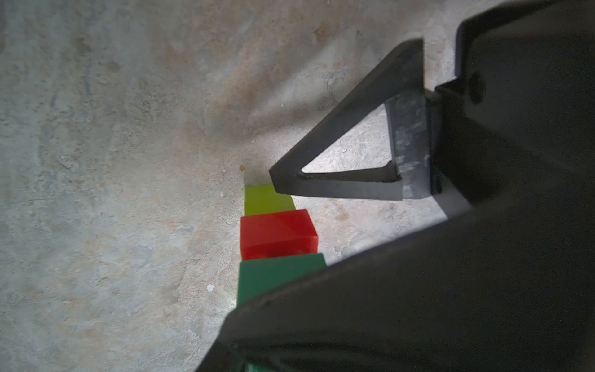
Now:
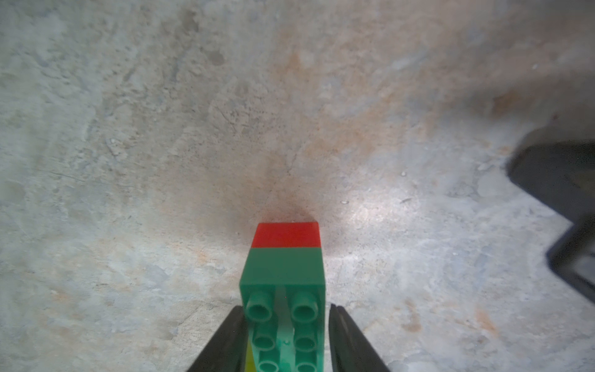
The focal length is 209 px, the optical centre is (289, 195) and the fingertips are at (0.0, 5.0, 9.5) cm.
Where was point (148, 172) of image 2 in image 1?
[100, 172]
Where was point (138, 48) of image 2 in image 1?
[51, 78]
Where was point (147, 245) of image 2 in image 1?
[125, 231]
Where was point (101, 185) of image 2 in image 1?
[68, 196]
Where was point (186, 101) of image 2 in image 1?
[105, 107]
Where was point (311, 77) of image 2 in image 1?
[187, 58]
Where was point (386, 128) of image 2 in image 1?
[255, 77]
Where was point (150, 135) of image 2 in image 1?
[89, 142]
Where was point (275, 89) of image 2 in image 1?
[166, 75]
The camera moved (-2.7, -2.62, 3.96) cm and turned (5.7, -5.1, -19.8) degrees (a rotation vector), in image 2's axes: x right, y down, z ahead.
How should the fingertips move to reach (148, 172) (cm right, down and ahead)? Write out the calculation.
In image 1: (100, 172)
Lens distortion: small
Without the rotation = (100, 172) rotated by (-5.7, 5.1, 19.8) degrees = (148, 139)
Disparity in y = 139 - 172 = -33 px
Pixels from centre = 139 - 195 = -56 px
Depth = (focal length × move down - pixels from centre × move ahead) / disparity = (209 × (-2.62) - (-56) × 3.96) / (-33) = (-547.58 - (-221.76)) / (-33) = -325.82 / (-33) = 9.9 cm
Right of the camera = (x - centre x) × depth / focal length = (148 - 289) × 9.9 / 209 = -6.7 cm
Down from the camera = (y - centre y) × depth / focal length = (172 - 195) × 9.9 / 209 = -1.1 cm
From the fingertips = (right, down, depth) - fingertips = (-6.7, -1.1, 9.9) - (0.0, 5.0, 9.5) = (-6.7, -6.1, 0.4) cm
If I closed now, would that point be between the fingertips? no
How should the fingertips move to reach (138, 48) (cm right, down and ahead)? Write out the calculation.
In image 1: (51, 78)
Lens distortion: small
Without the rotation = (51, 78) rotated by (-5.7, 5.1, 19.8) degrees = (143, 52)
Disparity in x = 143 - 138 = 5 px, too small to triangulate
Depth by eye ≈ 7.7 cm
Right of the camera ≈ -5.6 cm
Down from the camera ≈ -5.1 cm
From the fingertips = (right, down, depth) - fingertips = (-5.6, -5.1, 7.7) - (0.0, 5.0, 9.5) = (-5.6, -10.1, -1.8) cm
If I closed now, would that point be between the fingertips? no
